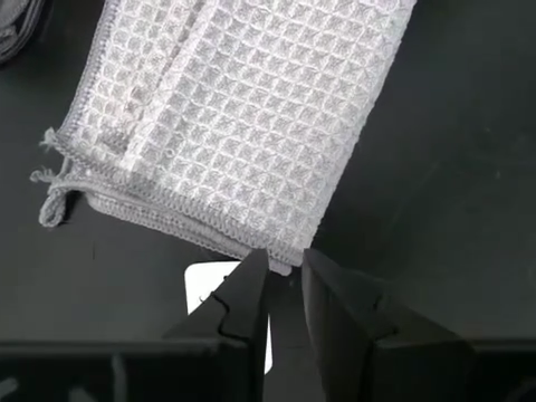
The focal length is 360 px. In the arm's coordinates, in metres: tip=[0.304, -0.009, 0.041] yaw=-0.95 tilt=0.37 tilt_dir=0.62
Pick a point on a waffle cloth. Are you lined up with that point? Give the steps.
Waffle cloth: pixel (207, 135)
Spot straight below the gripper: (281, 257)
Gap right in the image ~ -0.027 m
Gap up in the image ~ 0.045 m
Image right, in the arm's axes = (cos(yaw), sin(yaw)) = (cos(-0.95), sin(-0.95)) = (0.582, -0.813)
Image up, in the arm's axes = (-sin(yaw), cos(yaw)) = (0.813, 0.582)
Move = gap right * image right + gap up * image up = -0.027 * (0.582, -0.813) + 0.045 * (0.813, 0.582) = (0.021, 0.048) m
Goal = tip + move = (0.304, -0.009) + (0.021, 0.048) = (0.325, 0.039) m
Distance to move = sqrt(0.021**2 + 0.048**2) = 0.052 m
Lined up (within 0.02 m)? 0.052 >= 0.02, so no
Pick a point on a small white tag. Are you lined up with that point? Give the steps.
Small white tag: pixel (207, 274)
Spot straight below the gripper: (281, 257)
Gap right in the image ~ -0.030 m
Gap up in the image ~ -0.011 m
Image right, in the arm's axes = (cos(yaw), sin(yaw)) = (cos(-0.95), sin(-0.95)) = (0.582, -0.813)
Image up, in the arm's axes = (-sin(yaw), cos(yaw)) = (0.813, 0.582)
Move = gap right * image right + gap up * image up = -0.030 * (0.582, -0.813) + (-0.011) * (0.813, 0.582) = (-0.026, 0.018) m
Goal = tip + move = (0.304, -0.009) + (-0.026, 0.018) = (0.278, 0.009) m
Distance to move = sqrt((-0.026)**2 + 0.018**2) = 0.032 m
Lined up (within 0.02 m)? 0.032 >= 0.02, so no
